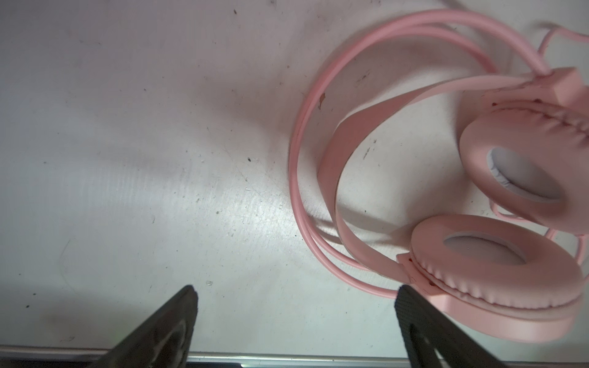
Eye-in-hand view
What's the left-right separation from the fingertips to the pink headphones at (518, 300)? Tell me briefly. Close to 135 millimetres to the right.
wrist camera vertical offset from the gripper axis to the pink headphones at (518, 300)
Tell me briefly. Shift 28 millimetres down to line up.
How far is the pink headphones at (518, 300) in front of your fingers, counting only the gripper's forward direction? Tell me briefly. Around 17 millimetres forward.
